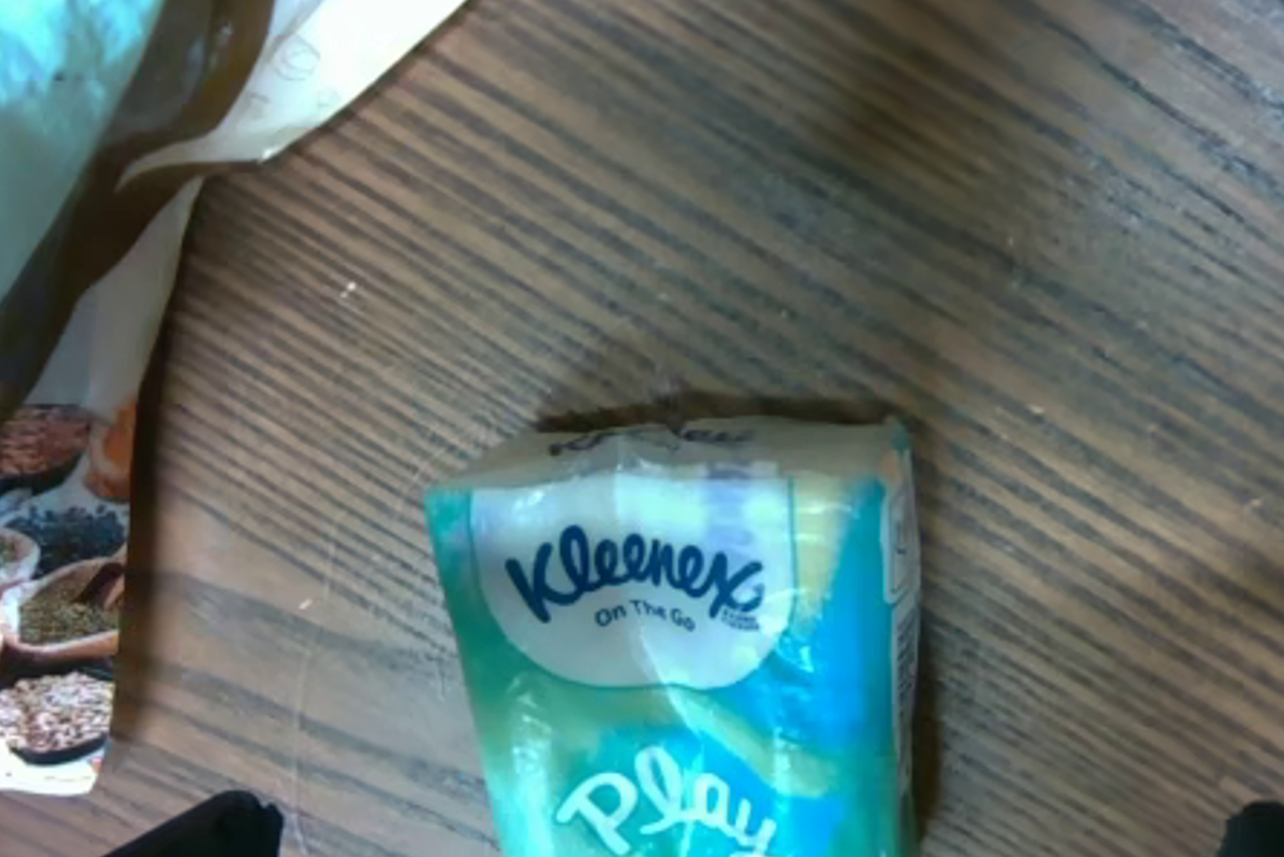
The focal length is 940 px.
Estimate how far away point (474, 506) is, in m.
0.10
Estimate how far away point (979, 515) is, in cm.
11.8
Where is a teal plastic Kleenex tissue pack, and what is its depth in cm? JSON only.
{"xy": [676, 564], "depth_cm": 9.9}
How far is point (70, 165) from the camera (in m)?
0.09
